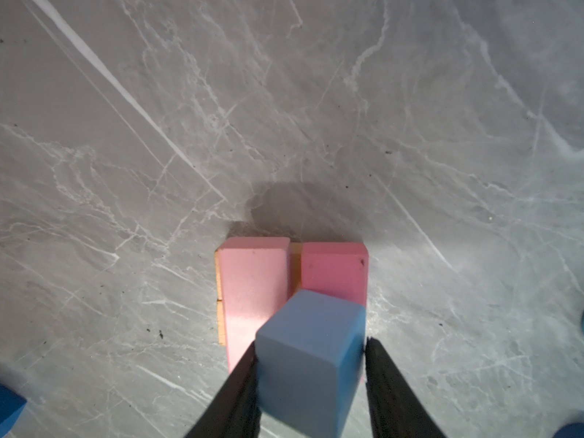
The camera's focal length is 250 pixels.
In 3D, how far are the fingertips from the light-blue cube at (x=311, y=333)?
0.8 inches
